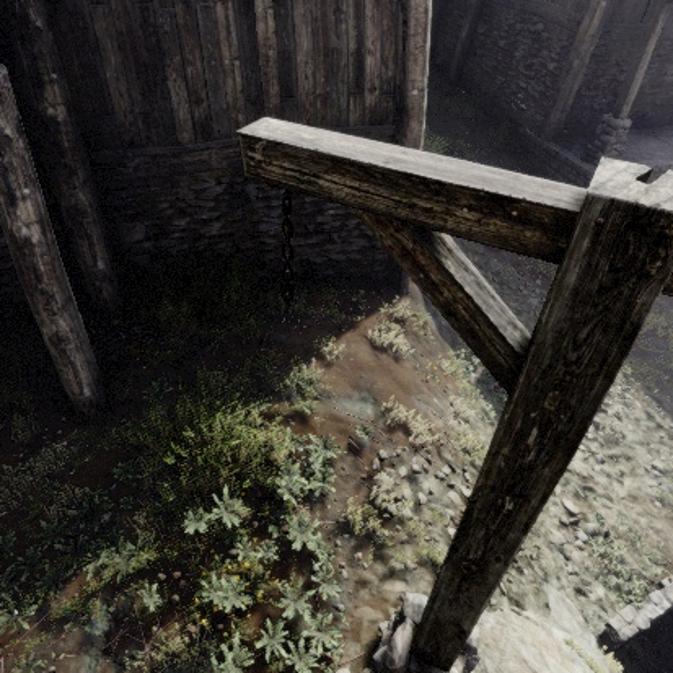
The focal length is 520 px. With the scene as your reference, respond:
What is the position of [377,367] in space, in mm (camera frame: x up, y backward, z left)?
(-428, -7756, -591)

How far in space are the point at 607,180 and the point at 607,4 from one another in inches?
595

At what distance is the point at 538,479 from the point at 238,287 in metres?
6.86

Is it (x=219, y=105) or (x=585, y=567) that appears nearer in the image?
(x=219, y=105)

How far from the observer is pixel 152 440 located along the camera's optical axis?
6.01 metres

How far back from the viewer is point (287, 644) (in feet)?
16.1

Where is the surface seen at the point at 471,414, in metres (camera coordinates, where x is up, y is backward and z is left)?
(-1.22, -8.51, -2.15)

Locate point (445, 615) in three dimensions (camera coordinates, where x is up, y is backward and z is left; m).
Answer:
(-1.67, -3.31, -0.66)

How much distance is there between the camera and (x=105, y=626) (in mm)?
4906

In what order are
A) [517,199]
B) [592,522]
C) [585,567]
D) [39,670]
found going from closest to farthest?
[517,199] < [39,670] < [585,567] < [592,522]

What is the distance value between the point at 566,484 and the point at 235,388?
5.90 metres

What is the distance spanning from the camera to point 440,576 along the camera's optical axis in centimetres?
306

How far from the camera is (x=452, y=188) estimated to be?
66.6 inches

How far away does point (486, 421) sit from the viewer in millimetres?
9070

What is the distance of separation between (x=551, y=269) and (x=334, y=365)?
765cm

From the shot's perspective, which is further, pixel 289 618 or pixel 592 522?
pixel 592 522

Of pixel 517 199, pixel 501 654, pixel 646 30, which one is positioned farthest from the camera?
pixel 646 30

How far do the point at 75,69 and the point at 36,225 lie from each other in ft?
8.01

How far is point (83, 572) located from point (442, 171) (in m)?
5.34

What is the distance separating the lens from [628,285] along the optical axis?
5.15 feet

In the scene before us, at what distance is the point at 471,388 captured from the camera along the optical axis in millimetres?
9334

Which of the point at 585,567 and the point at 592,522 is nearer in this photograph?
the point at 585,567

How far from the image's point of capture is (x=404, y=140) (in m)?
7.74
